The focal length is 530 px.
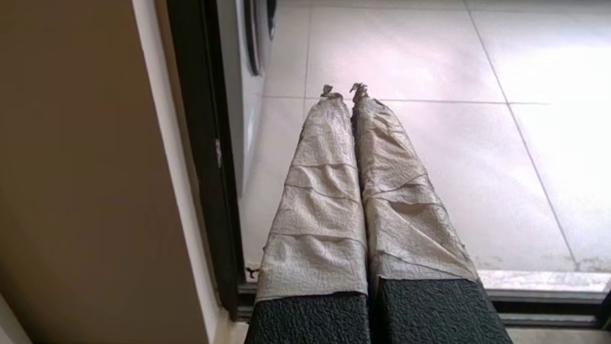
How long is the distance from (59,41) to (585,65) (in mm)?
1617

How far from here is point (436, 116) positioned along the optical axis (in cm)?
145.6

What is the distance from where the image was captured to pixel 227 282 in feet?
2.866

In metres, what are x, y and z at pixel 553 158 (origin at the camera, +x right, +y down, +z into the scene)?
(0.628, -0.036, 1.336)

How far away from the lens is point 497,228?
1181mm

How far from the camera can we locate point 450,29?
69.52 inches

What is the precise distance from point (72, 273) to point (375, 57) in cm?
120.3

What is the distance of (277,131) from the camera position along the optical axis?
55.61 inches

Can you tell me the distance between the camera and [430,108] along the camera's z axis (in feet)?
4.850

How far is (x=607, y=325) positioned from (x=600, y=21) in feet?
4.163

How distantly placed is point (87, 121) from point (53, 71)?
0.199ft

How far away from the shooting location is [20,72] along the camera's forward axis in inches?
18.55

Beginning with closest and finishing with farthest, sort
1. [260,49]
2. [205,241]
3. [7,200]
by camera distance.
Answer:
[7,200] → [205,241] → [260,49]

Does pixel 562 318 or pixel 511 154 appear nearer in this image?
pixel 562 318

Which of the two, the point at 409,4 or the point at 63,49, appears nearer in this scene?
the point at 63,49

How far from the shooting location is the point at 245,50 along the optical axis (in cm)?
95.4

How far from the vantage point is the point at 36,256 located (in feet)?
2.174

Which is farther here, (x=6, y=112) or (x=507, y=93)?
(x=507, y=93)

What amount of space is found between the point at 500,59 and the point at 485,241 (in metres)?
0.738

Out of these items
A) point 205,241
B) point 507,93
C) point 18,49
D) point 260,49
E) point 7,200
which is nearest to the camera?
point 18,49

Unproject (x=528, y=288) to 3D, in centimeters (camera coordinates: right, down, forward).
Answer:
(43.1, 22.5, 103.4)

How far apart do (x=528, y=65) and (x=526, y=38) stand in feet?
0.542

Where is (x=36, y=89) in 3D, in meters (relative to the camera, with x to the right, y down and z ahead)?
(-0.253, -0.077, 0.486)
